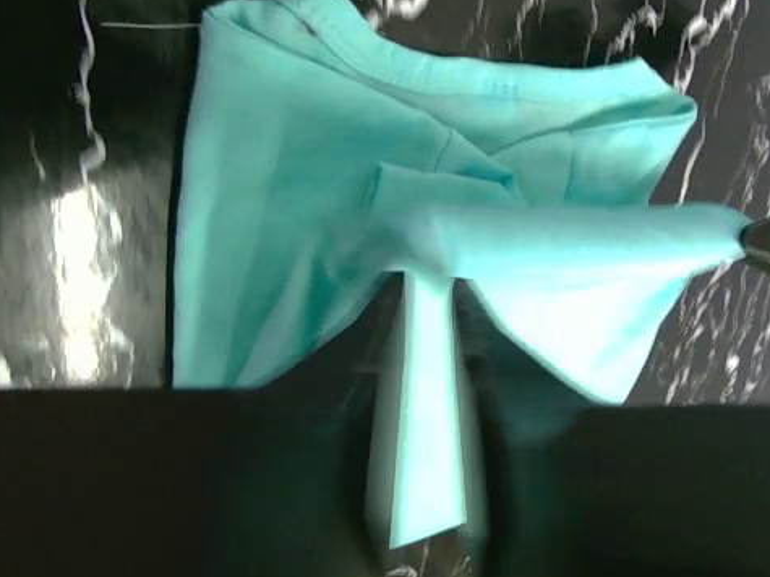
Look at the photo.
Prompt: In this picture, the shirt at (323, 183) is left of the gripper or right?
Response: Left.

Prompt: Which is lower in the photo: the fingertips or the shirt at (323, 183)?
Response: The fingertips.

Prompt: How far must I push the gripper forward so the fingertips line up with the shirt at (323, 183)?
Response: 57 millimeters.

